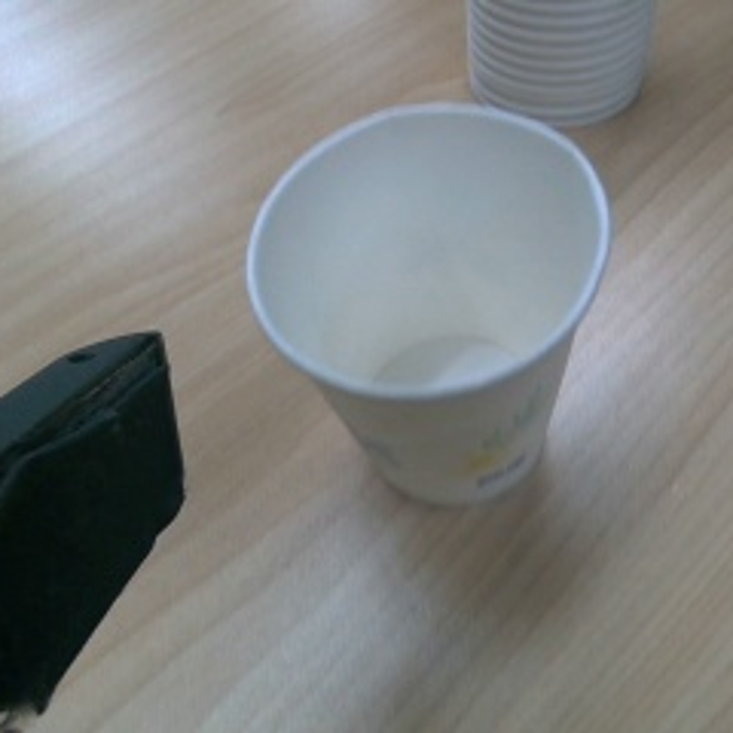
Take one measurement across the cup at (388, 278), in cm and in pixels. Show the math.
Real size ≈ 6.8 cm
Opposite edges: (255, 232), (569, 342)
Size in the image = sqrt((569 - 255)^2 + (342 - 232)^2) = 333 px
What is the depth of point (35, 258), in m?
0.243
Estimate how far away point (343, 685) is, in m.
0.160
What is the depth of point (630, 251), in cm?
22.6
